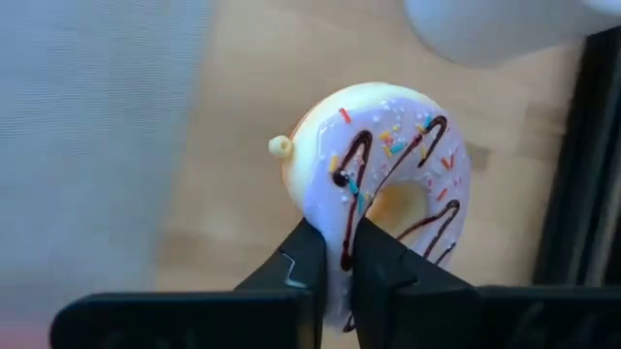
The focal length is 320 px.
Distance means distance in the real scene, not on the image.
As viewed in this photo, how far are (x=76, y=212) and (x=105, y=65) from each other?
74mm

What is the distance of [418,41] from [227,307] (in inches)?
8.09

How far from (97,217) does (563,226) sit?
31.4cm

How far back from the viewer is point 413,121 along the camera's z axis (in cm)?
9.5

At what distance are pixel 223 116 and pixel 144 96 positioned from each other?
1.56 inches

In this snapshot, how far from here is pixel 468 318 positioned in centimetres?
3.7

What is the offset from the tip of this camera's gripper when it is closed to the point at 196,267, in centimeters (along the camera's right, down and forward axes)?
(-7.2, 3.2, 6.1)

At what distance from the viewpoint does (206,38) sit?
0.531 ft

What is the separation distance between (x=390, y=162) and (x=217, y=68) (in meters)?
0.114

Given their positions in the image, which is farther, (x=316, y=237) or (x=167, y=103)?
(x=167, y=103)

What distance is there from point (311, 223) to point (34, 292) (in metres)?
0.164

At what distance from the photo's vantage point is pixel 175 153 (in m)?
0.161

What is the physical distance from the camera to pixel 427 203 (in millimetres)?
105

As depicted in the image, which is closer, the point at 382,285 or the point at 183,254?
the point at 382,285

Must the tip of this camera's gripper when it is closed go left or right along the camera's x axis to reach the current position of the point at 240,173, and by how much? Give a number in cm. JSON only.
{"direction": "left", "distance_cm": 4.8}

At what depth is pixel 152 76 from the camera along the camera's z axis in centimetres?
15.7

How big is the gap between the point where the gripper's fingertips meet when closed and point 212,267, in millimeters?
95

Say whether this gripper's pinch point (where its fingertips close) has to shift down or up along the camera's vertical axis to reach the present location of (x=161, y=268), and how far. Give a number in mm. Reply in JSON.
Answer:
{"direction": "down", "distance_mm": 31}

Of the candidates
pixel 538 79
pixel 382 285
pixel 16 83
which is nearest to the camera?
pixel 382 285

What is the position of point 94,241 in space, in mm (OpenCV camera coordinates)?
(-108, 34, 158)

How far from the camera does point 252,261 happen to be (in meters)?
0.176

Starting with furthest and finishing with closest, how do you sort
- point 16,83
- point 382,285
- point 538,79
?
point 538,79, point 16,83, point 382,285

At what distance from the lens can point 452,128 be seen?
103 millimetres

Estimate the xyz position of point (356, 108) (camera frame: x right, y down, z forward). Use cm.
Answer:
(1.3, -1.9, 8.9)

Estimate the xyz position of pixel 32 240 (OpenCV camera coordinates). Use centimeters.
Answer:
(-13.6, 3.3, 15.3)

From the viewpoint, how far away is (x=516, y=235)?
0.764ft

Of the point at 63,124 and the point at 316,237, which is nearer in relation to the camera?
the point at 316,237
